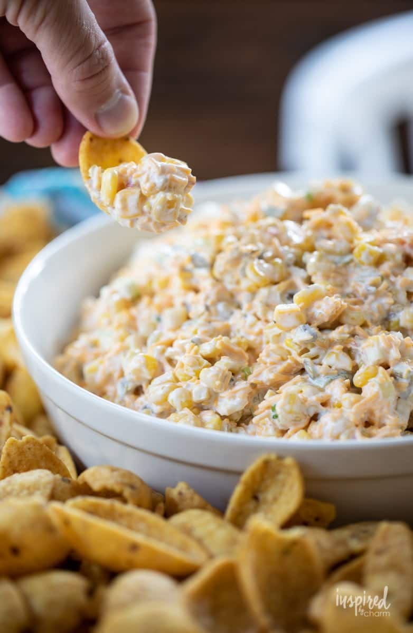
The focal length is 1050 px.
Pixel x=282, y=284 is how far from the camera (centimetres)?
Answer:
35.4 cm, roughly.
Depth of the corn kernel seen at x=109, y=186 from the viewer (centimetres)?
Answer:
That's 33.5 cm.
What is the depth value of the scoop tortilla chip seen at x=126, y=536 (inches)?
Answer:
10.9 in or so.
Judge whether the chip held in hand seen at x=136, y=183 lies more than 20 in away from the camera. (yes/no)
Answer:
No.
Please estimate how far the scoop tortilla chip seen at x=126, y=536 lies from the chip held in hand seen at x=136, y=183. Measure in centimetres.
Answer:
About 11.7 cm apart.
